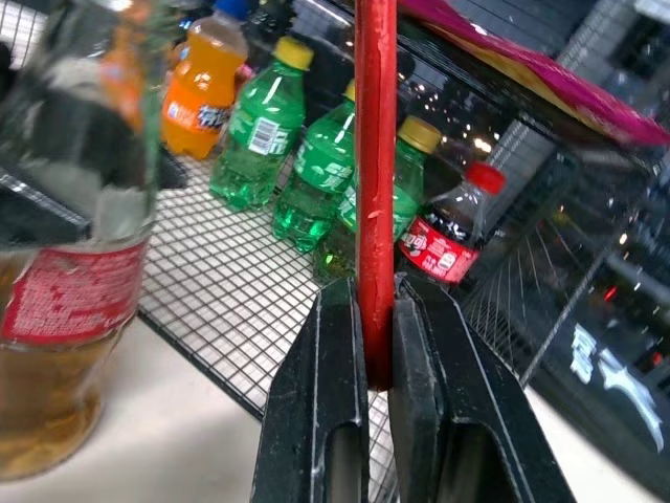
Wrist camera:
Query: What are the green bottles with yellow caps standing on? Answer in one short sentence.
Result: They are standing on a wire mesh shelf.
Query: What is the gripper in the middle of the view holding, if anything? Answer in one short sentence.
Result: It is holding a long red stick-like object.
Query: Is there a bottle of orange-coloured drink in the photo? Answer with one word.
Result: Yes
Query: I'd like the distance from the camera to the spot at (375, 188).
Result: About 7.7cm.
